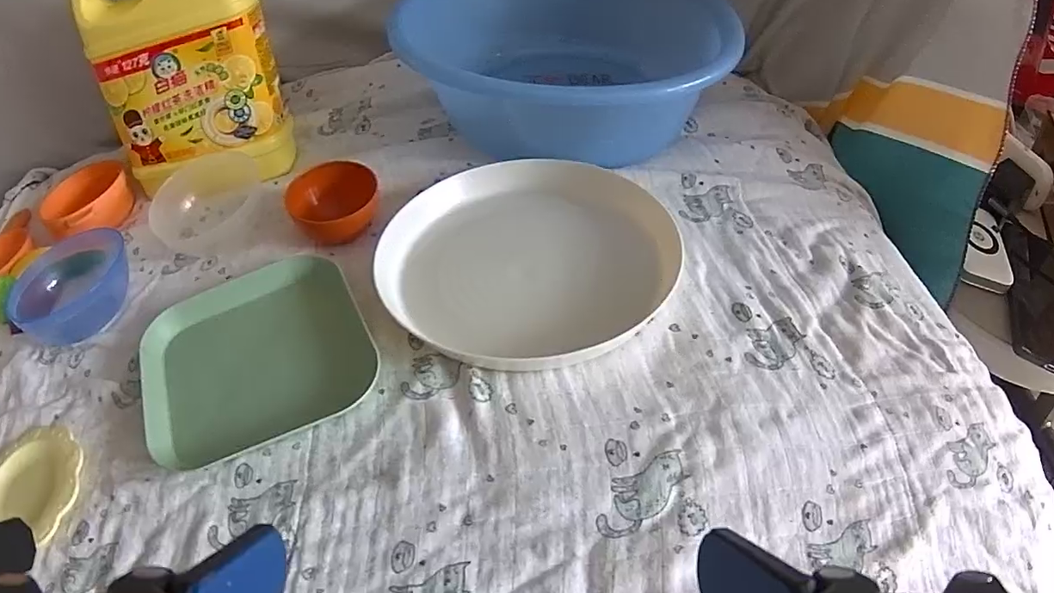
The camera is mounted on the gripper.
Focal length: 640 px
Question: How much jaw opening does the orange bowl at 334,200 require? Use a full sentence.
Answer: The orange bowl at 334,200 has a width of 64 millimetres.

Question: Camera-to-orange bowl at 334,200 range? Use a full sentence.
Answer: The orange bowl at 334,200 appears at a camera distance of 443 millimetres.

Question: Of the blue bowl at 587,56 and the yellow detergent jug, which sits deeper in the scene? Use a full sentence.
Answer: Given the blue bowl at 587,56 and the yellow detergent jug, the farther one from the lens is the blue bowl.

